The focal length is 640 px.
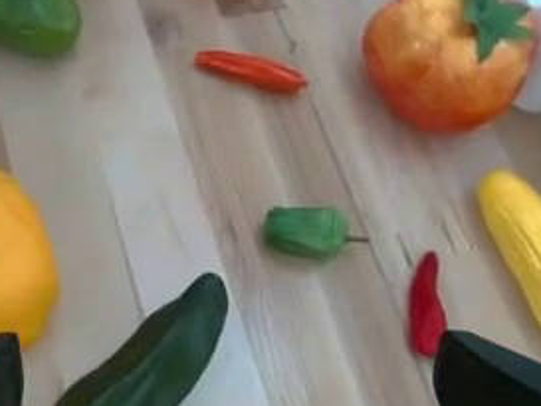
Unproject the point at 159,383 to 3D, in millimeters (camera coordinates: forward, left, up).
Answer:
(254, 45, -73)

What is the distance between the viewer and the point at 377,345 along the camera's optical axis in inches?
12.48

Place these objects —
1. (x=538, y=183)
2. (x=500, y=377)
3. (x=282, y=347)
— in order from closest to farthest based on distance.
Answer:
(x=500, y=377) → (x=282, y=347) → (x=538, y=183)

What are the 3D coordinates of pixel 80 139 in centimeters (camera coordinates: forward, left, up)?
(31.8, 9.6, 3.2)

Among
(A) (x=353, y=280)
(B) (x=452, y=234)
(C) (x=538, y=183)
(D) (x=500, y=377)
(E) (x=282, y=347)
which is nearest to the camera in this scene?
(D) (x=500, y=377)

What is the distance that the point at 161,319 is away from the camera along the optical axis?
0.271 metres

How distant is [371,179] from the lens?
1.158 feet

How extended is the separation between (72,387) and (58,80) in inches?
6.28

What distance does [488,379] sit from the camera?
9.5 cm

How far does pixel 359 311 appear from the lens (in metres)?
0.321

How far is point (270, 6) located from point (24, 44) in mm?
141

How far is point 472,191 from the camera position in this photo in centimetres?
36.6

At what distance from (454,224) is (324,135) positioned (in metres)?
0.082

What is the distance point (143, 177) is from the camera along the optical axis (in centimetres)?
31.9

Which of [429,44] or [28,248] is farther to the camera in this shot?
[429,44]

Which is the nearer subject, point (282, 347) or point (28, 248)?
point (28, 248)

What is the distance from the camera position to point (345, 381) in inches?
12.04

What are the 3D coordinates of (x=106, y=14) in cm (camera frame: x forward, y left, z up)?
(35.0, 9.0, 10.3)

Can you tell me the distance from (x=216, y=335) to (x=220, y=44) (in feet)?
0.554

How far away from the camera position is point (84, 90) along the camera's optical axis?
1.080 feet

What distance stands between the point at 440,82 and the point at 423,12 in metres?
0.034

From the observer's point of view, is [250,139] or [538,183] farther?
[538,183]

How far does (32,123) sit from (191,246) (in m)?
0.101
